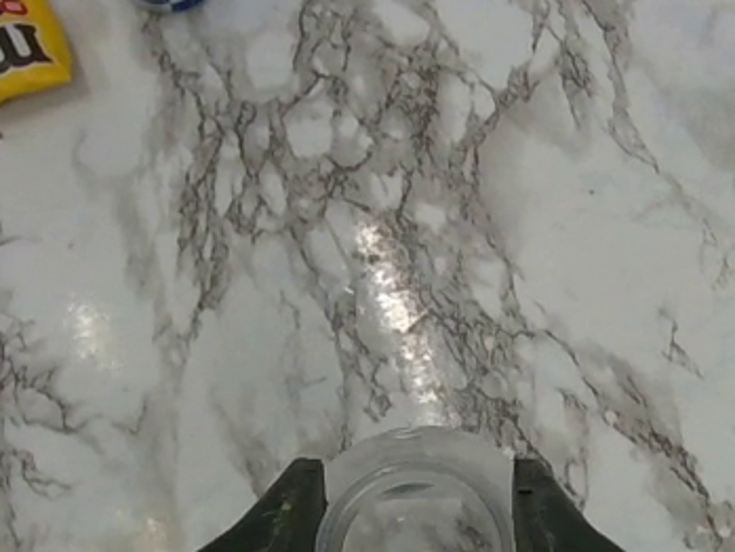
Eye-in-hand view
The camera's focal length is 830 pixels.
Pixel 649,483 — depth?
roughly 329 mm
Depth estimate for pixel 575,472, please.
roughly 334 mm
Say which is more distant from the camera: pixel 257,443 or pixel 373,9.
pixel 373,9
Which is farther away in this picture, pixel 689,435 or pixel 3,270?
pixel 3,270
